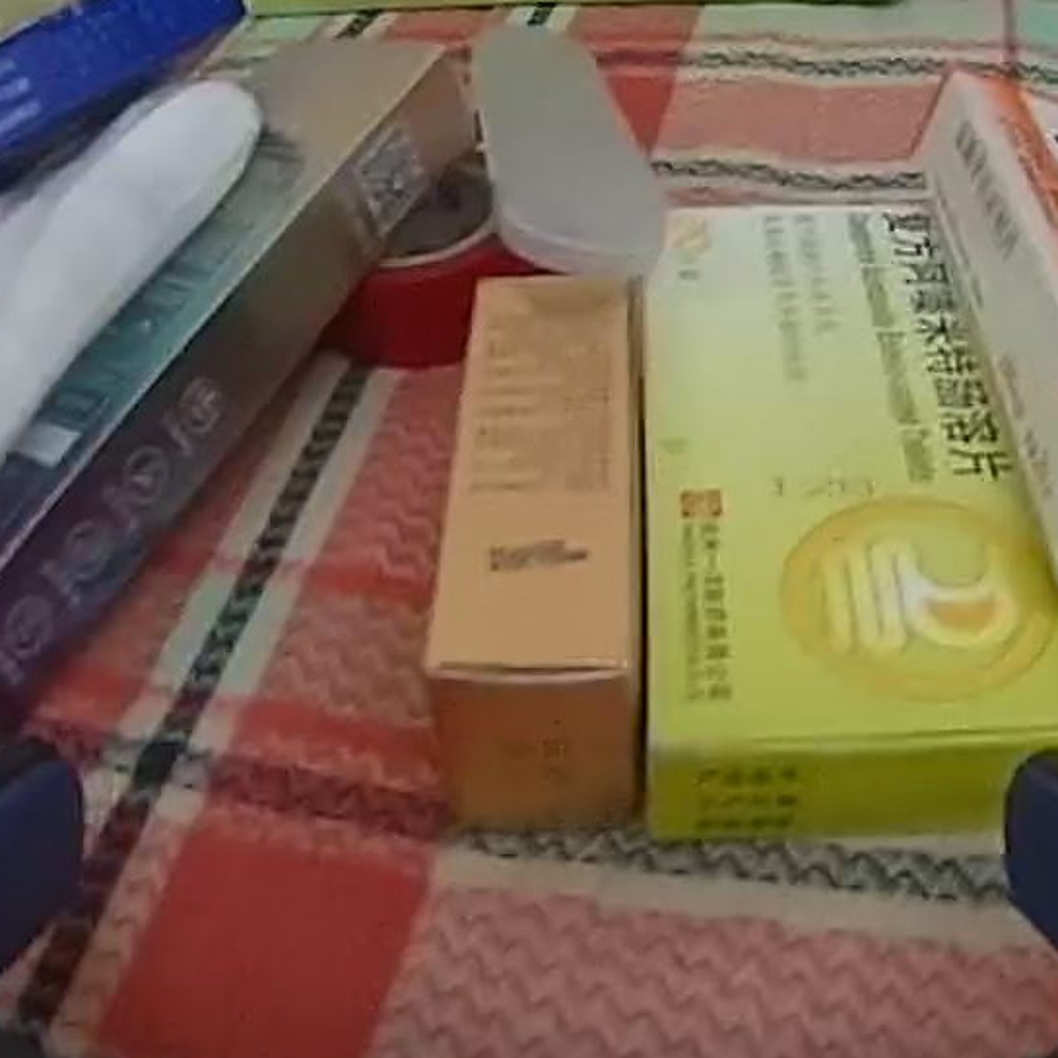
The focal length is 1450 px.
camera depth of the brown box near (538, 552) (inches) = 7.0
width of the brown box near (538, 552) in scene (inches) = 1.0
